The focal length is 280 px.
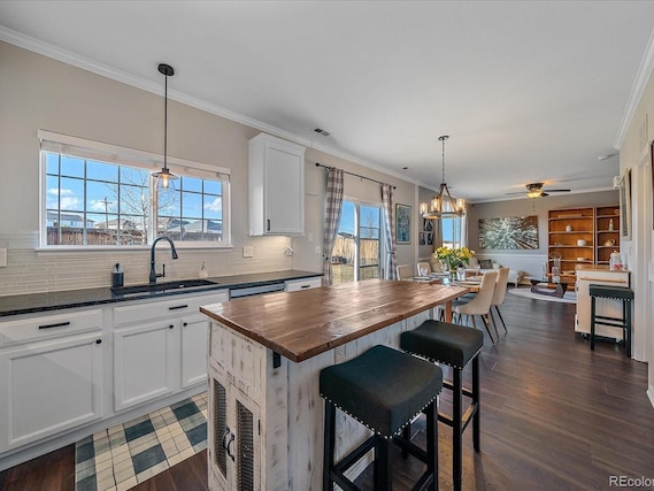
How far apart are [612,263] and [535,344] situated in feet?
5.38

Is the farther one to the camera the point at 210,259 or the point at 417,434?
the point at 210,259

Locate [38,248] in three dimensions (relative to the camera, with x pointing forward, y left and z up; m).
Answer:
(1.93, 2.08, -0.02)

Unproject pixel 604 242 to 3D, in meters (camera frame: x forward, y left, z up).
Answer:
(7.66, -7.22, 0.10)

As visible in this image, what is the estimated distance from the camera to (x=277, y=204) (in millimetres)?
3173

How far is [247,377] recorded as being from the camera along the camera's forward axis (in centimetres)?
114

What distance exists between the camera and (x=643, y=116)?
259 centimetres

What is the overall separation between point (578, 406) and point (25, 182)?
175 inches

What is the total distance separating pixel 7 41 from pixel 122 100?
0.68 meters

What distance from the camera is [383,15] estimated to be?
1.76 metres

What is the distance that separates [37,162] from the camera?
1.95m

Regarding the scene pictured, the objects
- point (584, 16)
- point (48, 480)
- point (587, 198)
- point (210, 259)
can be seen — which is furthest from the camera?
point (587, 198)

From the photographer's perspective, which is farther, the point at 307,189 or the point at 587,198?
the point at 587,198

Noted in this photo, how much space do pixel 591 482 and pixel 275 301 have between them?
1947mm

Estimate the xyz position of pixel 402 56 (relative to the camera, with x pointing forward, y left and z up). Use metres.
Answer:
(2.16, -0.57, 1.44)

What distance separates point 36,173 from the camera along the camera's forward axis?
1.94 m

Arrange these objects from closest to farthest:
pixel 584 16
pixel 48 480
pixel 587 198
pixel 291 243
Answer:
pixel 48 480, pixel 584 16, pixel 291 243, pixel 587 198

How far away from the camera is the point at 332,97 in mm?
2736

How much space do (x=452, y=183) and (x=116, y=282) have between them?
21.8ft

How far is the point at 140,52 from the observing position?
2.06 meters

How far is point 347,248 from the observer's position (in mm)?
4635

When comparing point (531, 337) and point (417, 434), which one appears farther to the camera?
point (531, 337)

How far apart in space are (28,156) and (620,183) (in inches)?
258
